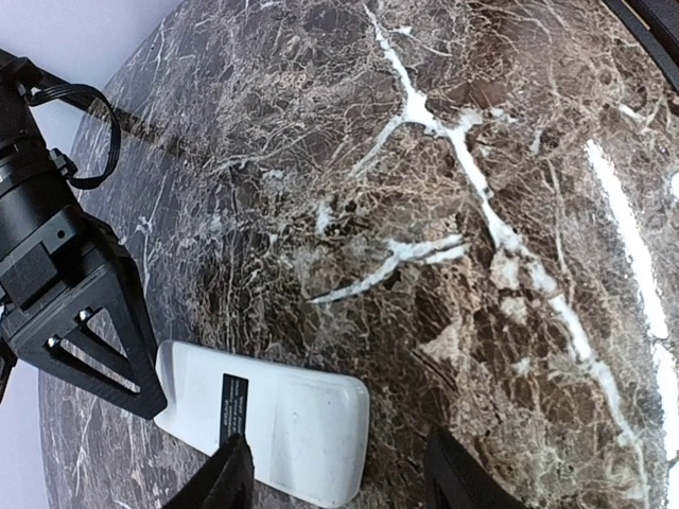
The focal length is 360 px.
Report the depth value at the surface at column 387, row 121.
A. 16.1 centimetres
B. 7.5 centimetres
A.
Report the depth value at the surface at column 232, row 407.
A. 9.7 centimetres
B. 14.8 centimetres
B.
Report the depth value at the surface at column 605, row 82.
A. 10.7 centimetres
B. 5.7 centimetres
A.
